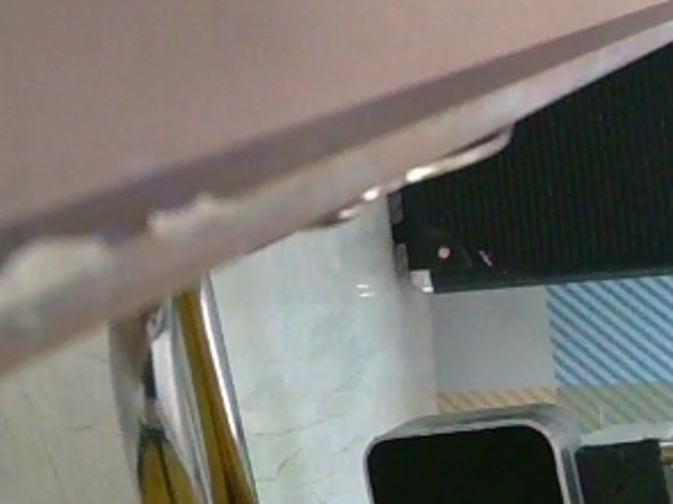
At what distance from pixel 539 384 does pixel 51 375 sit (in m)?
0.523

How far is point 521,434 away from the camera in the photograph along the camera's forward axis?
0.611 ft

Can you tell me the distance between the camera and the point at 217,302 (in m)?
0.290

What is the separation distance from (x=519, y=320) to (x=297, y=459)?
367 mm

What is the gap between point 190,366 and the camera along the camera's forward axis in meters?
0.070

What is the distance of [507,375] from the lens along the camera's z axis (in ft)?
2.226

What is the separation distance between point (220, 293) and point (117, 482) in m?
0.085

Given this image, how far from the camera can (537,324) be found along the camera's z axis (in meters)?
0.677

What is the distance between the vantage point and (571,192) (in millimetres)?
501

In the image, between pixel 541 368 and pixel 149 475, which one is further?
pixel 541 368

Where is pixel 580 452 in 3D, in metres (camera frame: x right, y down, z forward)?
(0.050, 0.041, 0.190)

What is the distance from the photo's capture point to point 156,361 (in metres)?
0.066

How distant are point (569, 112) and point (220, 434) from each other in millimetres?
456

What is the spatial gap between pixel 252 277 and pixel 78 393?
11.8cm

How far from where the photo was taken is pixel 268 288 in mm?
333

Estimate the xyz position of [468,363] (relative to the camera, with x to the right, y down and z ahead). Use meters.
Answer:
(0.098, 0.084, 0.687)

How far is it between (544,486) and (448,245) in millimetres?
345

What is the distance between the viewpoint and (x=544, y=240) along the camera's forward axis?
0.507 meters

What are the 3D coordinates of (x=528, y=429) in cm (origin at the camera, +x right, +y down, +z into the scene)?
(3.8, 3.6, 18.6)
